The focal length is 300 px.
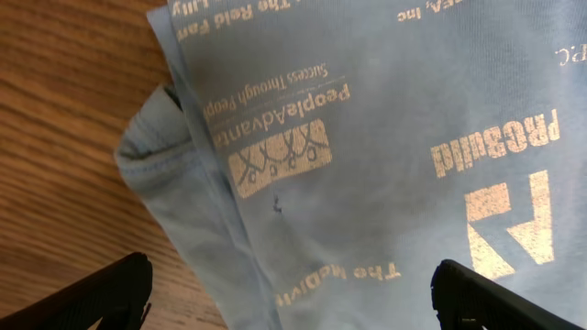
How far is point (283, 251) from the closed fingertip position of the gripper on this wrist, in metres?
0.034

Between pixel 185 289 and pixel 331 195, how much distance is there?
0.285 feet

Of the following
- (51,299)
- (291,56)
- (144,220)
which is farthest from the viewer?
(144,220)

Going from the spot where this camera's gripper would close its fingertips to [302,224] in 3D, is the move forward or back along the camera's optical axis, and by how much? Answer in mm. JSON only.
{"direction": "forward", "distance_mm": 31}

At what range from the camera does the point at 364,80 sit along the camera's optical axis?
0.119m

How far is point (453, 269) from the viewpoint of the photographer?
8.6cm

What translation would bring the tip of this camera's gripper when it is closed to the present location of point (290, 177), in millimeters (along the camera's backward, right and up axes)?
(-28, -1, 29)

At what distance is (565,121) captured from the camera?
120 millimetres

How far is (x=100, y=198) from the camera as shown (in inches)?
5.17

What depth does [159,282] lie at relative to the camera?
0.143 meters

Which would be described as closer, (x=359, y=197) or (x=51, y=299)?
(x=51, y=299)

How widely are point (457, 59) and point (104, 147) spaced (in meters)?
0.151

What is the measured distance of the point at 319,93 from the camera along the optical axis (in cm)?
11.8

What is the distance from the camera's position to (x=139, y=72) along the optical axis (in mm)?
124

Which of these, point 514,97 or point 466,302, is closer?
point 466,302

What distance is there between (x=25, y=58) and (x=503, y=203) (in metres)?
0.203

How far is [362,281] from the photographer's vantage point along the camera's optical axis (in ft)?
0.420

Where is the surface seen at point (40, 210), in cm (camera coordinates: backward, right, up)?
(-12.9, -11.1, -1.9)

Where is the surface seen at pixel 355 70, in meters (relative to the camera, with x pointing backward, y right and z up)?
(-0.118, 0.024, 0.038)

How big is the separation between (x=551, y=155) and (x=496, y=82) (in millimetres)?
39

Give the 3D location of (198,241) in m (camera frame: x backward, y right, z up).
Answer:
(-0.140, -0.045, -0.036)

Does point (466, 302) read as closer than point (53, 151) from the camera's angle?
Yes

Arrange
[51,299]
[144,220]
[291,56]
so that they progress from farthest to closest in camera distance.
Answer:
1. [144,220]
2. [291,56]
3. [51,299]

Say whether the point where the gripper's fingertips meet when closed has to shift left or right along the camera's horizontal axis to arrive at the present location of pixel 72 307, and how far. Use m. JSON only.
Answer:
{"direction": "left", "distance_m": 0.046}

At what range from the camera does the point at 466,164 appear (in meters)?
0.122

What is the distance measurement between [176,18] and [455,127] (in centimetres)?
12.3

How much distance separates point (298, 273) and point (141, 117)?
0.314 feet
